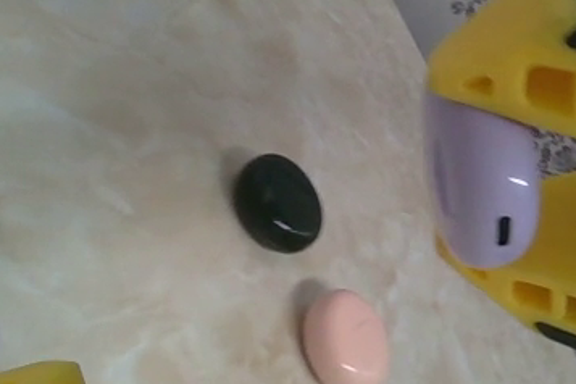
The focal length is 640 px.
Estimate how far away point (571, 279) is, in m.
0.147
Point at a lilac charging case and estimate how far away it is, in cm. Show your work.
Position in the image: (481, 154)
Opposite edges: (482, 110), (482, 268)
Apparent size = 268 - 110 = 158 px
Real size: about 3.6 cm
Depth = focal length * real size / apparent size = 640 * 3.6 / 158 = 14.6 cm
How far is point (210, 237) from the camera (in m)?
0.268
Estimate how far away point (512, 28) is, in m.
0.123
